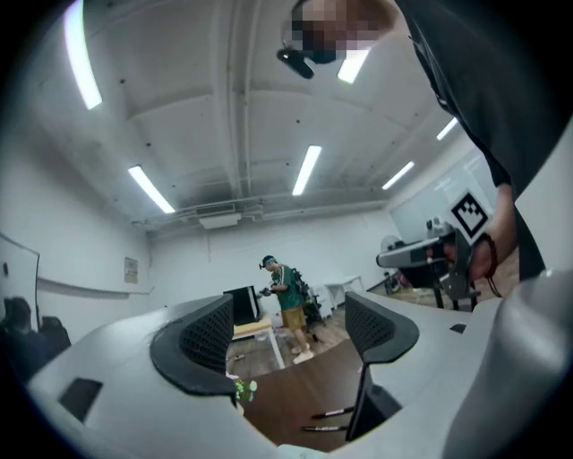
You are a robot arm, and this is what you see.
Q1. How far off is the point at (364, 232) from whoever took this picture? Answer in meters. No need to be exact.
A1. 4.5

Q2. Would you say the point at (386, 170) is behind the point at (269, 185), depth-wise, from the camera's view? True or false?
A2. True.

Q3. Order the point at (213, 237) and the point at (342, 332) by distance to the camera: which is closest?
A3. point at (342, 332)

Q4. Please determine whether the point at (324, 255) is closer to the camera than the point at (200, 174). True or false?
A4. False.

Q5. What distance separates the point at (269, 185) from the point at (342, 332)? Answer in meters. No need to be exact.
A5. 3.8

